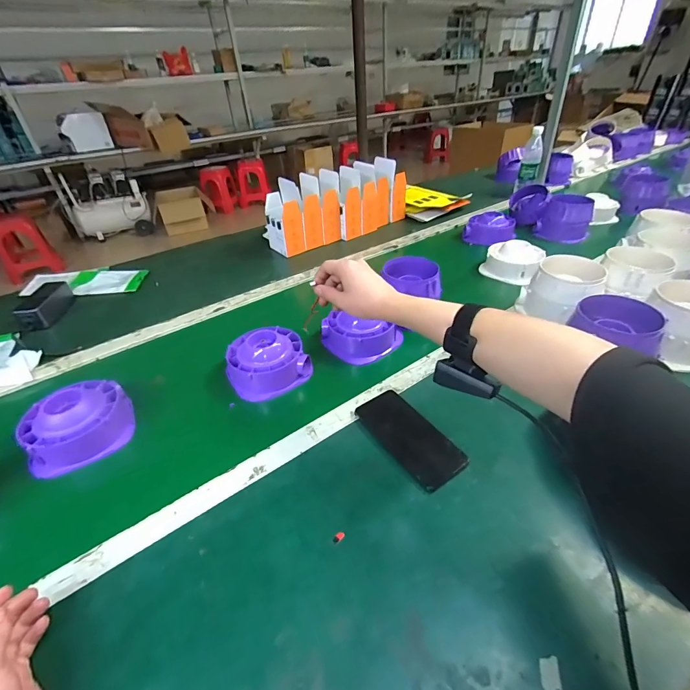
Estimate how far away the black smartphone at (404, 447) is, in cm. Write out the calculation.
Opposite edges: (372, 399), (452, 479)
Real size across the line of sight ≈ 15.8 cm
Size in the image = √((452 - 372)² + (479 - 399)²) = 113 px
Focal length ≈ 360 px
Depth = focal length · real size / size in the image = 360 · 15.8 / 113 = 50.3 cm
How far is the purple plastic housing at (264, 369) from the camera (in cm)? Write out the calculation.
Opposite edges: (229, 381), (303, 345)
Real size across the line of sight ≈ 14.4 cm
Size in the image = √((303 - 229)² + (381 - 345)²) = 82 px
Depth = focal length · real size / size in the image = 360 · 14.4 / 82 = 63.2 cm
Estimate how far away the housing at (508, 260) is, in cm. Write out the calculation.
Opposite edges: (487, 248), (535, 271)
Real size across the line of sight ≈ 13.0 cm
Size in the image = √((535 - 487)² + (271 - 248)²) = 53 px
Depth = focal length · real size / size in the image = 360 · 13.0 / 53 = 88.3 cm
